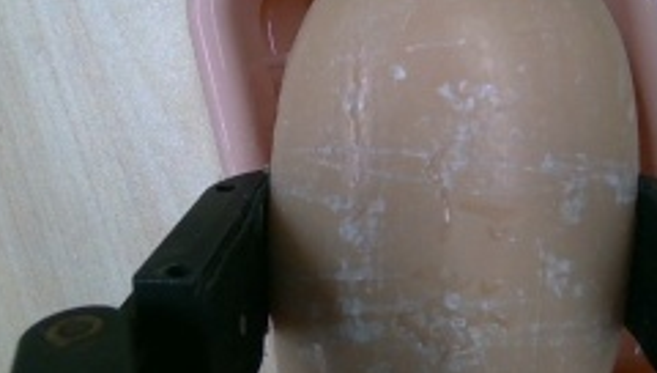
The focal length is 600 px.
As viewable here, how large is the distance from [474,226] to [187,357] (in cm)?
3.7

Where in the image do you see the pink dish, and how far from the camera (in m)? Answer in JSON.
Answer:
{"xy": [220, 4], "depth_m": 0.105}

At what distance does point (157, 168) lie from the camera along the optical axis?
0.476ft

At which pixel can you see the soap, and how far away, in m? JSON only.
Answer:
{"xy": [453, 220], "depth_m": 0.073}

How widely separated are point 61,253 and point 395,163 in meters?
0.108

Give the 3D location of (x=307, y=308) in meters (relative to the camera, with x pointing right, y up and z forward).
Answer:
(-0.003, -0.016, 0.081)

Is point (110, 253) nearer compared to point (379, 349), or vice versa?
point (379, 349)

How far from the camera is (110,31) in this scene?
14.2 centimetres

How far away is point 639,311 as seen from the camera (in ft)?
0.272

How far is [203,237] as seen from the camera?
0.250ft

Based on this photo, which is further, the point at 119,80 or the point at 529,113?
the point at 119,80

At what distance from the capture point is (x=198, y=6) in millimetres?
105

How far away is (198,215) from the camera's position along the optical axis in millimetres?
82

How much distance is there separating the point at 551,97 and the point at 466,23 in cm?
1.4

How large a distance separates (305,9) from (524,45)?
49 mm

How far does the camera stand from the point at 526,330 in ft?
0.241

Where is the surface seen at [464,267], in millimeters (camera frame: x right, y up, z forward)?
(17, -10, 73)

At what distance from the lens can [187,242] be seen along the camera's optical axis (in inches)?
2.96
